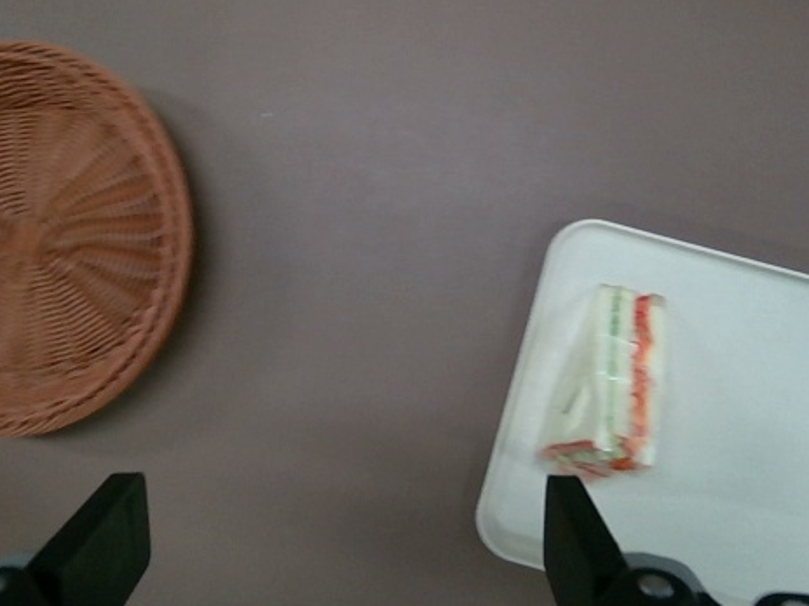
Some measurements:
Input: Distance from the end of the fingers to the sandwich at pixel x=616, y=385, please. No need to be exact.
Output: 33 centimetres
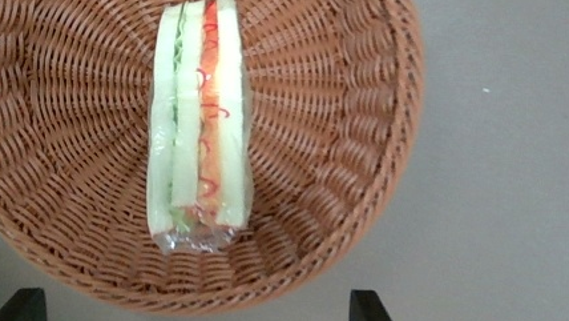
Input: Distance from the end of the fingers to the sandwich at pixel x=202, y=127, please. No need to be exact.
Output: 12 centimetres
